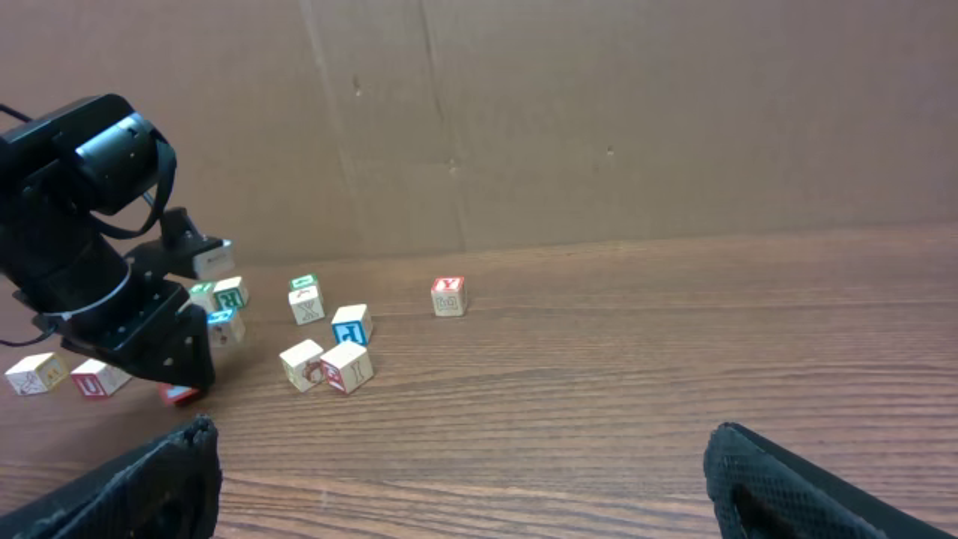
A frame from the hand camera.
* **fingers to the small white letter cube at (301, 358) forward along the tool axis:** 28.1 centimetres
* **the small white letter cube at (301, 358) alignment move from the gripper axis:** 15.4 centimetres left, then 17.8 centimetres down
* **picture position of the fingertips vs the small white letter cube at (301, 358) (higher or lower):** lower
